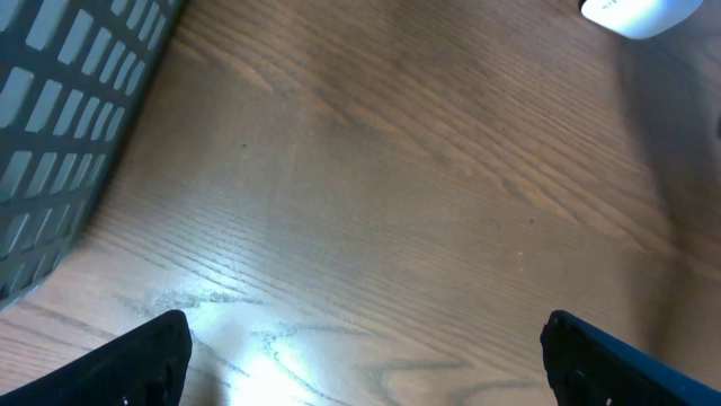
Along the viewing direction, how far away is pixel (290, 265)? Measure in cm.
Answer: The camera is 34.3 centimetres from pixel (290, 265).
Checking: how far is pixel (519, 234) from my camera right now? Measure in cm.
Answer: I'd estimate 38.3 centimetres.
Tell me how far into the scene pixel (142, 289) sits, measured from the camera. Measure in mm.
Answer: I'd estimate 321 millimetres.
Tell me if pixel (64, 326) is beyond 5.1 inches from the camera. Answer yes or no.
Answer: Yes.
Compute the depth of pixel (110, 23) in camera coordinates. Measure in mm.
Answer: It's roughly 197 millimetres from the lens.
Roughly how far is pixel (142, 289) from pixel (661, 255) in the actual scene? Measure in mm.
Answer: It comes to 547 millimetres.
